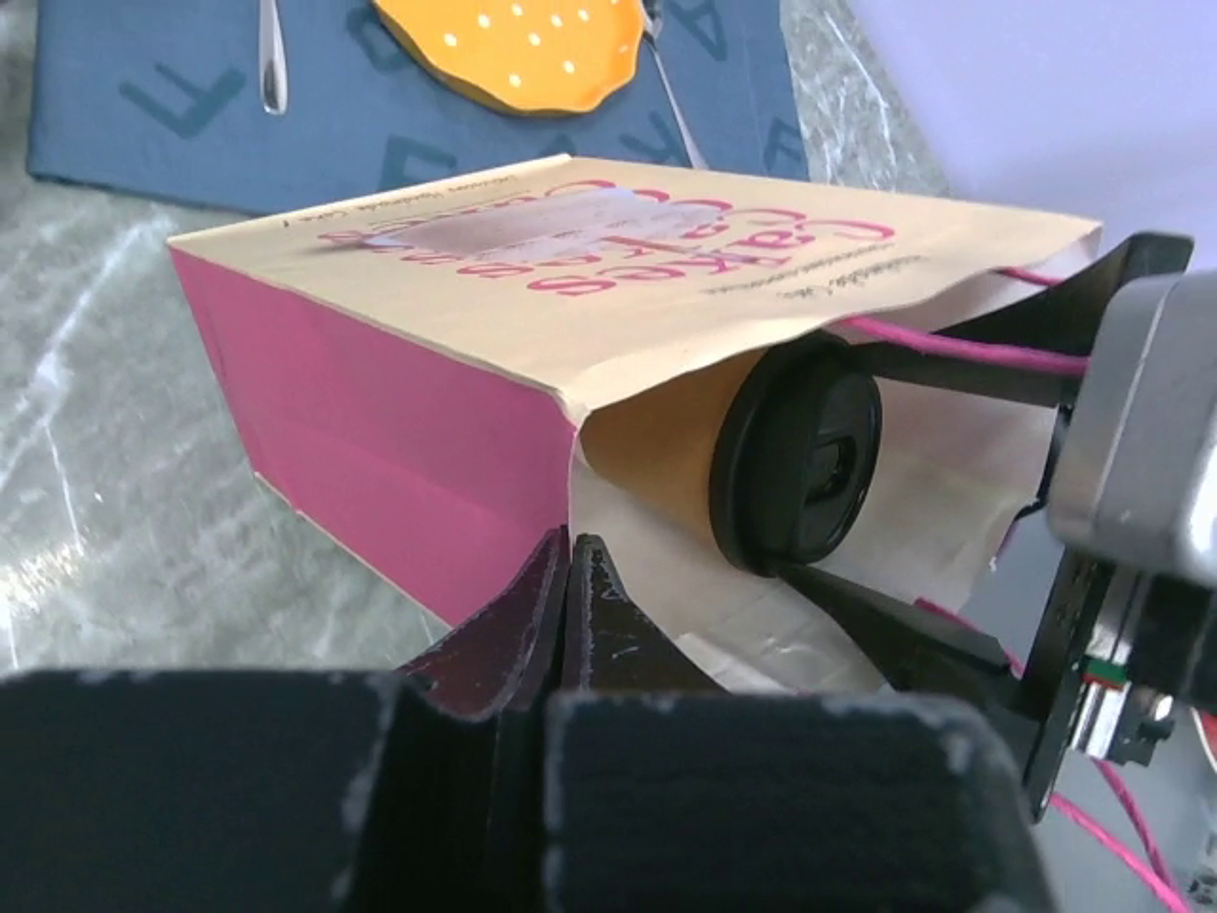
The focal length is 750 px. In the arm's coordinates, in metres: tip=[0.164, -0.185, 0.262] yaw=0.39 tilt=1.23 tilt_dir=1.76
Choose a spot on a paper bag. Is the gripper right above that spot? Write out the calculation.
Paper bag: at (381, 362)
Spot straight below the gripper: (338, 625)
Error right in the image ≈ -0.035 m (as if seen from straight overhead; perspective puts the point's pixel right of the landing spot)
Error up in the image ≈ 0.047 m
Image right, in the arm's axes = (cos(yaw), sin(yaw)) = (cos(0.39), sin(0.39)) = (0.925, 0.380)
Image up, in the arm's axes = (-sin(yaw), cos(yaw)) = (-0.380, 0.925)
Move = error right · image right + error up · image up = -0.035 · (0.925, 0.380) + 0.047 · (-0.380, 0.925) = (-0.050, 0.030) m
Goal = tip + move = (0.164, -0.185) + (-0.050, 0.030) = (0.114, -0.155) m
Length of the move = √((-0.050)² + 0.030²) = 0.058 m
Lined up (within 0.02 m)? 0.058 ≥ 0.02, so no
